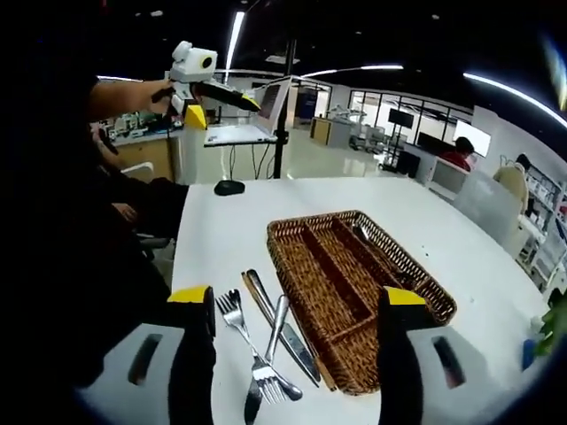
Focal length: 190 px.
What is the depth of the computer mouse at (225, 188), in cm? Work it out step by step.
Physical size: about 9.6 cm
Endpoints: (214, 188), (244, 188)
Size in the image = 244 - 214 = 30 px
Distance = focal length * physical size / size in the image = 190 * 9.6 / 30 = 60.8 cm
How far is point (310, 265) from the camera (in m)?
0.355
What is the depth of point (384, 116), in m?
5.348
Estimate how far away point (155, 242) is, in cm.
65.5
